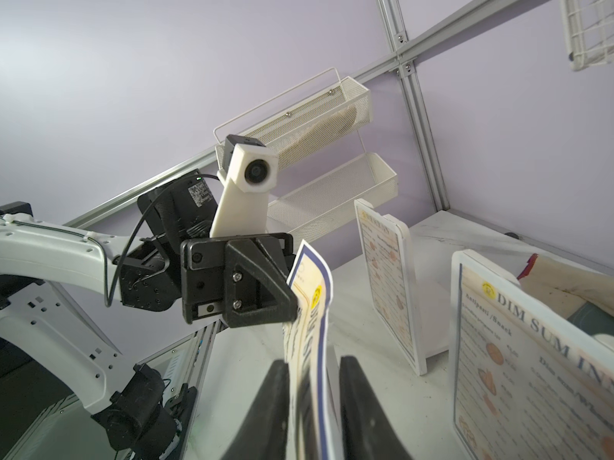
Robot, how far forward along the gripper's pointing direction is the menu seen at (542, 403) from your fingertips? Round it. 4 cm
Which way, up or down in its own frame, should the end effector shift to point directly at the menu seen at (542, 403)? down
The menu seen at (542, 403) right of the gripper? yes
